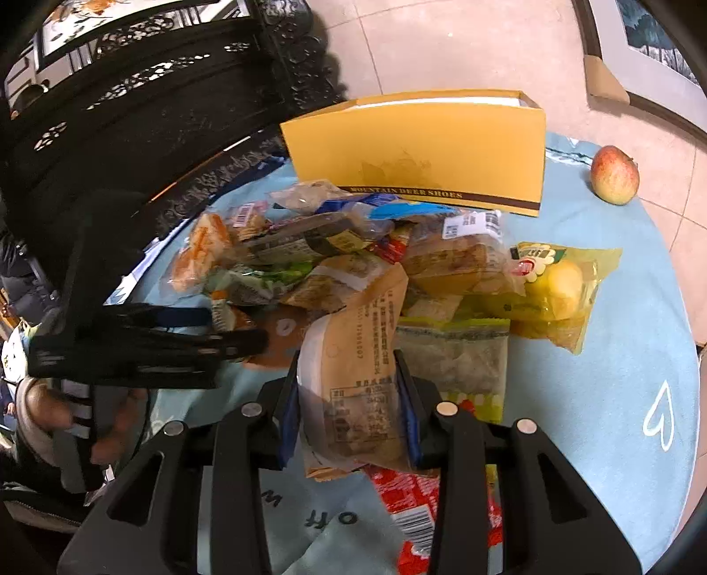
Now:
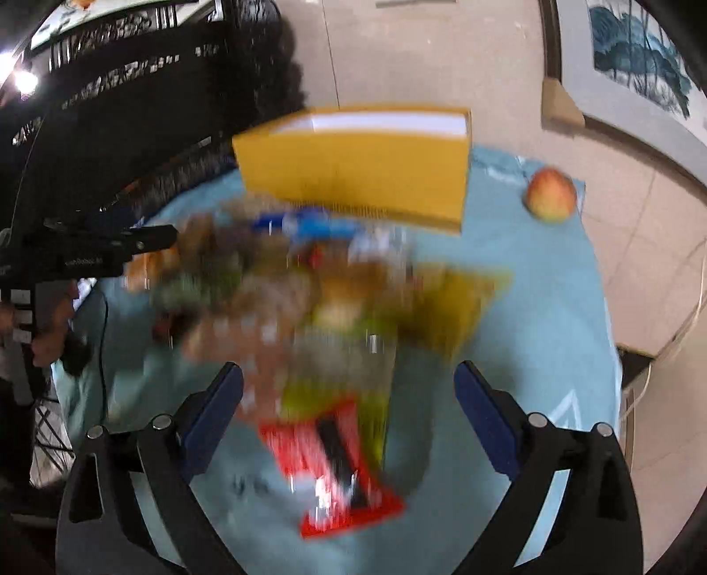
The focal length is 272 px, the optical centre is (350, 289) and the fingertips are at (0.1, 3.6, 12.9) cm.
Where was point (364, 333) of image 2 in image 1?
[469, 324]
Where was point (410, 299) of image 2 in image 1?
[521, 283]
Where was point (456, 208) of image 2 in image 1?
[534, 189]
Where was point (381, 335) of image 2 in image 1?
[488, 326]
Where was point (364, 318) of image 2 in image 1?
[465, 307]
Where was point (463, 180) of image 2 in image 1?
[541, 158]
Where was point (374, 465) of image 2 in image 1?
[490, 485]
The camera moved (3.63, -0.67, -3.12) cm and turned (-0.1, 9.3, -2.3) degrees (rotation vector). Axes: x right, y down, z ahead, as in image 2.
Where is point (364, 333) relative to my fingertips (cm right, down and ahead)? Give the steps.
Match in image 1: (469, 324)
Lens distortion: too large to triangulate
Depth ≈ 20.0 cm
Right of the camera = (x - centre x) * depth / focal length = (364 - 350) * 20.0 / 272 = 1.0 cm
Down from the camera = (y - centre y) * depth / focal length = (333 - 289) * 20.0 / 272 = 3.2 cm
Offset = (right, down, depth) - fingertips = (1.0, 3.2, 20.0) - (0.1, 3.6, 12.9) = (0.9, -0.4, 7.1) cm
Would closing now pinch that exact spot? no
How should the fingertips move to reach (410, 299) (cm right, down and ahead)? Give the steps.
Match in image 1: (521, 283)
Lens distortion: too large to triangulate
Depth ≈ 18.4 cm
Right of the camera = (x - centre x) * depth / focal length = (410 - 350) * 18.4 / 272 = 4.1 cm
Down from the camera = (y - centre y) * depth / focal length = (299 - 289) * 18.4 / 272 = 0.7 cm
Offset = (right, down, depth) - fingertips = (4.1, 0.7, 18.4) - (0.1, 3.6, 12.9) = (4.0, -2.9, 5.5) cm
Would closing now pinch that exact spot? no
